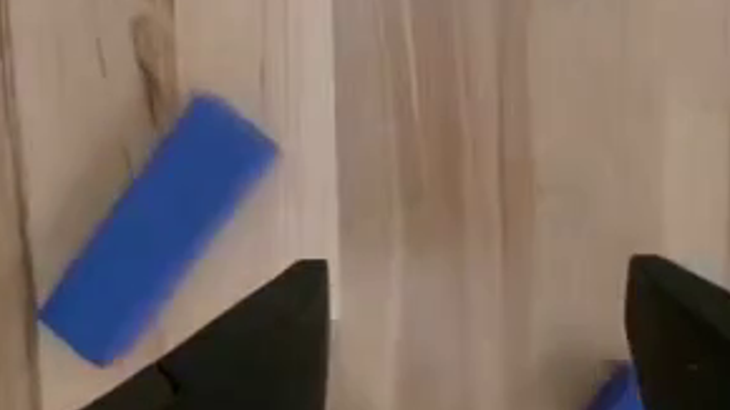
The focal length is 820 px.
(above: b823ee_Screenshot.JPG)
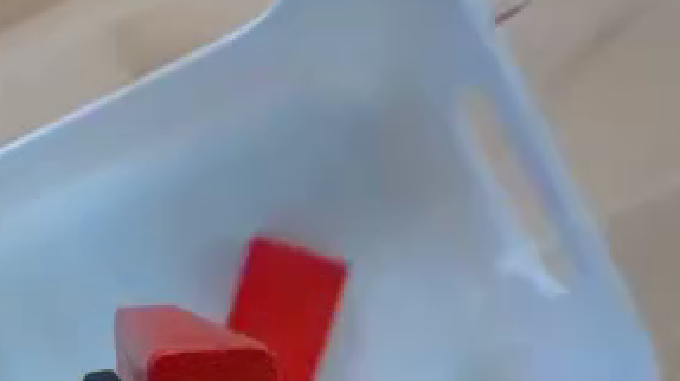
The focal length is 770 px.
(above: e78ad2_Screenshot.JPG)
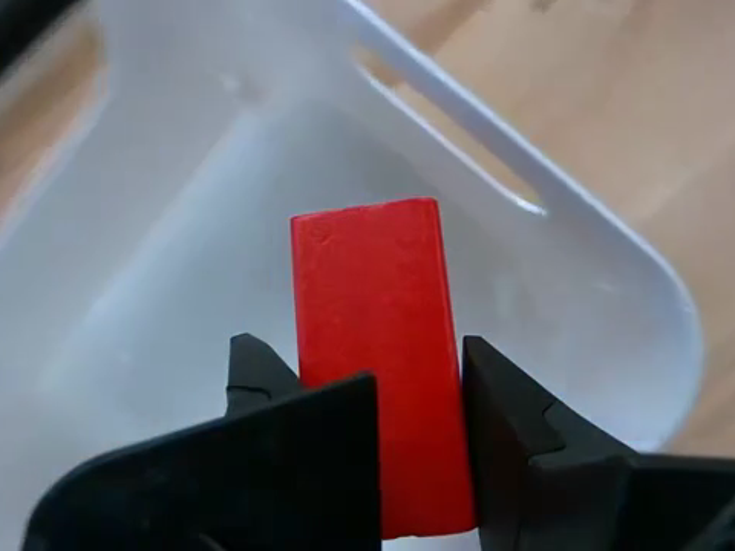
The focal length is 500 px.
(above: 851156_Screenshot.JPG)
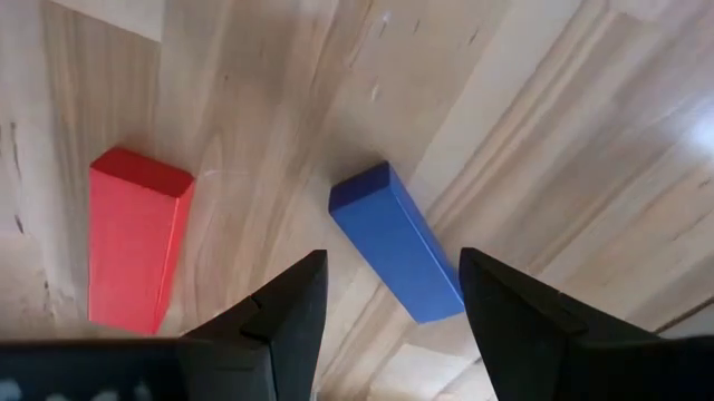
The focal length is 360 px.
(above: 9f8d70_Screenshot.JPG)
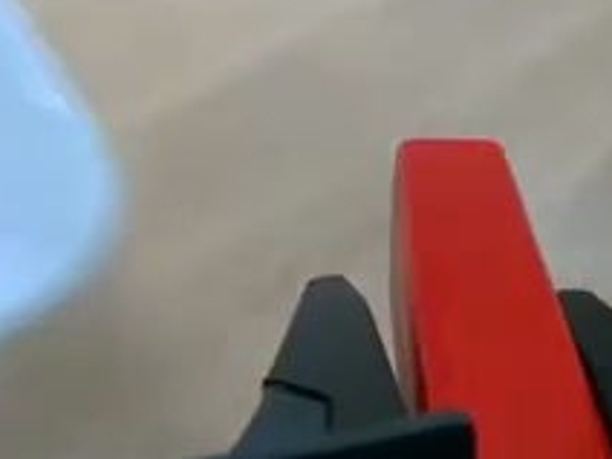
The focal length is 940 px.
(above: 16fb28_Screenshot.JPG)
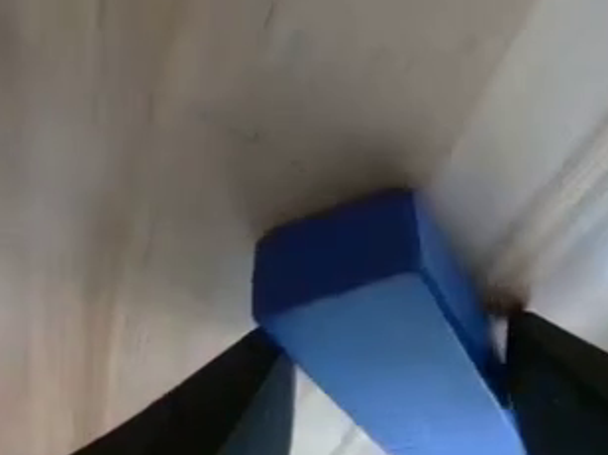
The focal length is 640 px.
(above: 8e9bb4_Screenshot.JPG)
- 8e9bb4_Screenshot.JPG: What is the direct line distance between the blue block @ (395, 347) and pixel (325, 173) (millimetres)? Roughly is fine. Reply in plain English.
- My estimate is 27 mm.
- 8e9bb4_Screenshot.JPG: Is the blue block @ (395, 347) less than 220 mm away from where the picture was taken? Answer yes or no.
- Yes.
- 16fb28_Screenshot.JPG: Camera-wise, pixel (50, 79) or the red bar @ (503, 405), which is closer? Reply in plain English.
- the red bar @ (503, 405)
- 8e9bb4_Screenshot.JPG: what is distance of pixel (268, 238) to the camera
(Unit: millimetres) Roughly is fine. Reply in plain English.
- About 95 mm from the camera.
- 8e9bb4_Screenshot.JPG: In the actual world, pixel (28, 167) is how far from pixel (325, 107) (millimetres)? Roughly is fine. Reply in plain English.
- It's about 41 mm.
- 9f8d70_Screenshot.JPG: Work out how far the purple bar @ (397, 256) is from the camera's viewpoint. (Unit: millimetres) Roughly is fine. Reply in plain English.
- I'd estimate 134 mm.
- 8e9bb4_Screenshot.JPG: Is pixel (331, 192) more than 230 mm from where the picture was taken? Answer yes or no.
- No.
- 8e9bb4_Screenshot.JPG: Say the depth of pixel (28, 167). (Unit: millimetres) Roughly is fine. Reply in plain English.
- 89 mm from the camera.
